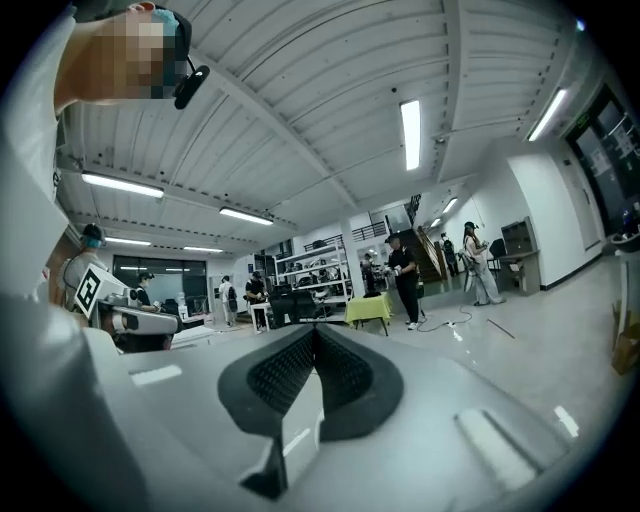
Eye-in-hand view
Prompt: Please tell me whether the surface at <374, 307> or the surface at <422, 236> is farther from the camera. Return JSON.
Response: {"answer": "surface at <422, 236>"}

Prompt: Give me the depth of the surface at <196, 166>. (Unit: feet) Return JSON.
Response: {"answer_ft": 5.7}

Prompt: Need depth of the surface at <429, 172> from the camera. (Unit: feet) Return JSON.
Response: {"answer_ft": 9.0}

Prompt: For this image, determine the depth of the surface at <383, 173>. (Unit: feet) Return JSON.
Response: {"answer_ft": 9.0}

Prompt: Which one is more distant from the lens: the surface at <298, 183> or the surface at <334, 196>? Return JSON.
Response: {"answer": "surface at <334, 196>"}

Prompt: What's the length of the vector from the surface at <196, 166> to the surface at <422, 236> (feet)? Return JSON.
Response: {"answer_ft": 21.1}

